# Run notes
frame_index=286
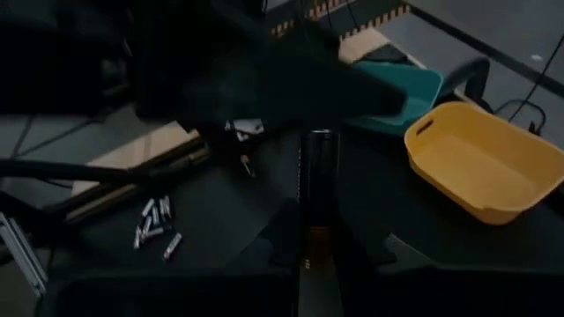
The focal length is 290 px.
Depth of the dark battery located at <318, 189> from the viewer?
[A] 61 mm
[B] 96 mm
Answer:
B
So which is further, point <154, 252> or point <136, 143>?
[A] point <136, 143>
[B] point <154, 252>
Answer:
A
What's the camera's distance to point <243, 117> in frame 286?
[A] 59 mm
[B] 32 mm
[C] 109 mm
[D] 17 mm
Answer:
C
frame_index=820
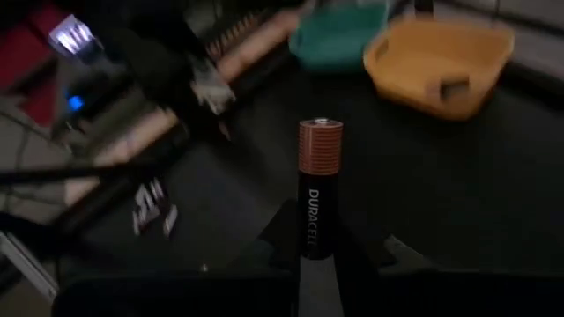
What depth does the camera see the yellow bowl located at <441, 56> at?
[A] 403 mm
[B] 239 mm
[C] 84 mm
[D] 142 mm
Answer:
A
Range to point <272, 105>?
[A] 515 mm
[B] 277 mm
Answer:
A
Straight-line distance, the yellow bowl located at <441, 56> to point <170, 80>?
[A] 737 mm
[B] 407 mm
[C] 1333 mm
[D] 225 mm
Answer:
B
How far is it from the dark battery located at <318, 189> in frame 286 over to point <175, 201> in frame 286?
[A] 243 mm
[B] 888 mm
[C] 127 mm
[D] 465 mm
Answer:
D
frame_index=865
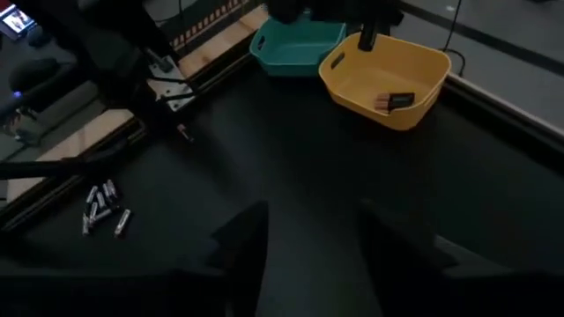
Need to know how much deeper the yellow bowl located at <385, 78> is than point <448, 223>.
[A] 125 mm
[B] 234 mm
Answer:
A
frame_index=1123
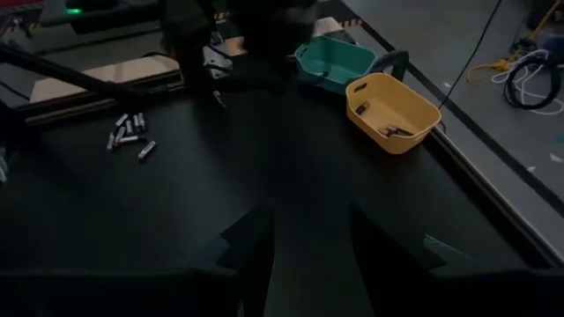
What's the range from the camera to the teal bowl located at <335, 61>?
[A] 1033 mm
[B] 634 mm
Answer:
B
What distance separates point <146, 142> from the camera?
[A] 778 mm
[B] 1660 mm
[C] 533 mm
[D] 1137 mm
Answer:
C
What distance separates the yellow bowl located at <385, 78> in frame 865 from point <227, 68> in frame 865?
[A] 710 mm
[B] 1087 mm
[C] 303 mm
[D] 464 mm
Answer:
C
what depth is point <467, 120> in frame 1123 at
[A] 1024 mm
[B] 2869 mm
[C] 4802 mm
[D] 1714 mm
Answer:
D
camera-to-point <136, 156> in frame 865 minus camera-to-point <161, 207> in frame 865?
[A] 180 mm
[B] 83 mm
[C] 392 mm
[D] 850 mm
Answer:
B
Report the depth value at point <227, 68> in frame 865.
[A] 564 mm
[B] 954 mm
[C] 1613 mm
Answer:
A
